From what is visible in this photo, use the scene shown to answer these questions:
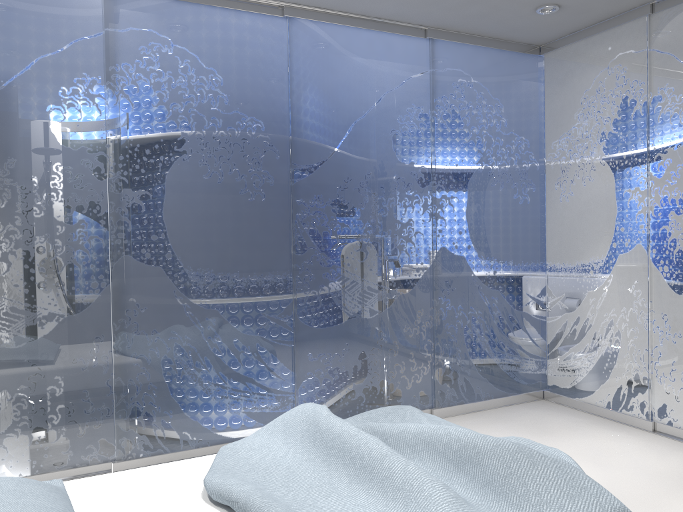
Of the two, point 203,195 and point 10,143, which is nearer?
point 10,143

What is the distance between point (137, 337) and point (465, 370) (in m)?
2.30

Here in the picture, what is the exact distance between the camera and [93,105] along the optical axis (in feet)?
10.6

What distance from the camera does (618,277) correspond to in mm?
4006

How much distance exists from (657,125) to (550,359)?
73.6 inches

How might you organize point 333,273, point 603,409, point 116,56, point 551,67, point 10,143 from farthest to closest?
point 551,67
point 603,409
point 333,273
point 116,56
point 10,143

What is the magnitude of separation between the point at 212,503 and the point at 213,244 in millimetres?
1826

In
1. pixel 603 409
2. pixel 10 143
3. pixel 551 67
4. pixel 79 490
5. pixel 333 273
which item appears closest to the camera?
pixel 79 490

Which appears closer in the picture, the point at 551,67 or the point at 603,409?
the point at 603,409

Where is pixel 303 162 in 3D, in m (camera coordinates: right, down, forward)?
(-0.24, -0.59, 3.73)

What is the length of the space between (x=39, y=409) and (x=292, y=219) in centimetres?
176

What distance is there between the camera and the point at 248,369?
3618mm

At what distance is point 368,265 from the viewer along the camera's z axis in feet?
13.0

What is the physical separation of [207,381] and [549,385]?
2.65m

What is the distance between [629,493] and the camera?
115 inches

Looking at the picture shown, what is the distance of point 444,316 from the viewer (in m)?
4.21

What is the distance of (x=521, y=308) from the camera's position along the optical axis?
4.53 metres

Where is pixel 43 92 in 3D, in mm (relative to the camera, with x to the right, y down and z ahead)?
(-1569, -863, 3116)

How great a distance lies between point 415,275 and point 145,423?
1.97m

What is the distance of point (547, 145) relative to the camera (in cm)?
453

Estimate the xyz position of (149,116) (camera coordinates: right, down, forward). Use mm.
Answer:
(-1084, -787, 3333)

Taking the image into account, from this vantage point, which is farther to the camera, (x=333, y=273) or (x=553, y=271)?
(x=553, y=271)

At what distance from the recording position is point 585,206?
4238mm
